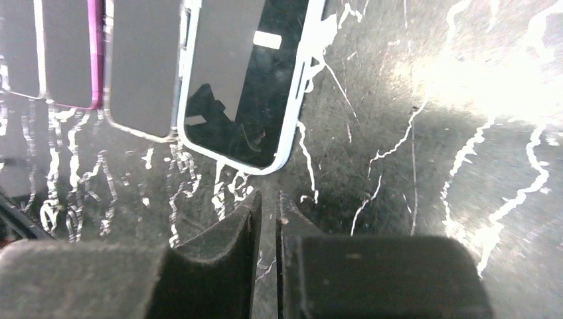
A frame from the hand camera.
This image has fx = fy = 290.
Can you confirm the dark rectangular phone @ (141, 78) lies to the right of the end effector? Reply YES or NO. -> NO
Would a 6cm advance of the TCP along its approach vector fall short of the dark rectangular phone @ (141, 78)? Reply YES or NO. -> YES
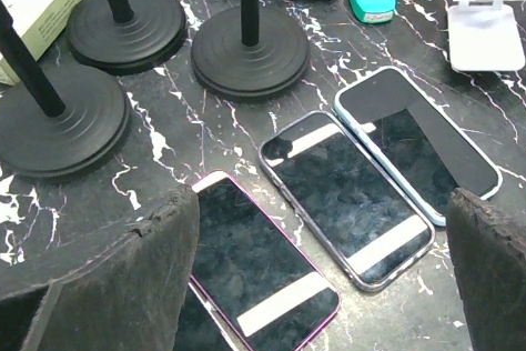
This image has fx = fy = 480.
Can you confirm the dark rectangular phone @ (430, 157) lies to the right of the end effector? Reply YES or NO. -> YES
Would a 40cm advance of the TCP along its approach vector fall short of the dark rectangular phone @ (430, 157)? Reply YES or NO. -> NO
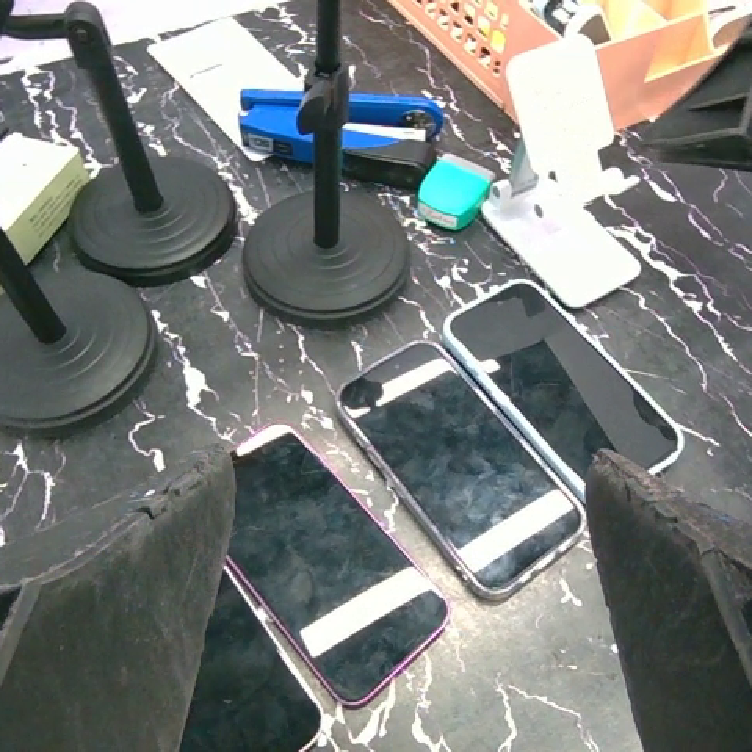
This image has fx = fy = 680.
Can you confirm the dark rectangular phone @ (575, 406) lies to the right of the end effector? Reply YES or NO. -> YES
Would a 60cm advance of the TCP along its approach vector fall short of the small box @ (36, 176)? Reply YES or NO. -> NO
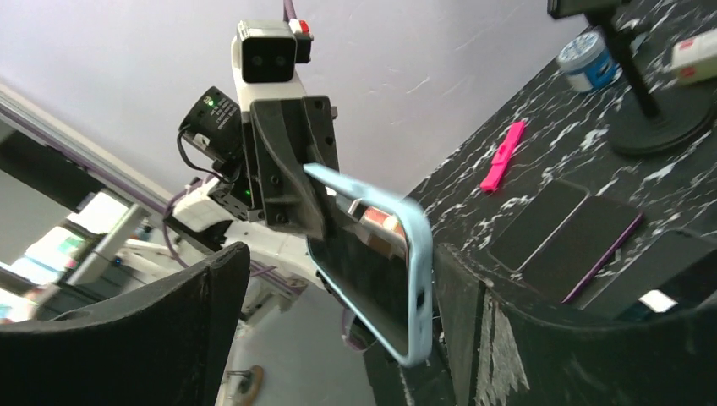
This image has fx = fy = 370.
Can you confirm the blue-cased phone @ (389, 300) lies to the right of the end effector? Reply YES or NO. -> YES
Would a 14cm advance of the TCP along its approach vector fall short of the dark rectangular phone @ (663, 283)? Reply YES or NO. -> NO
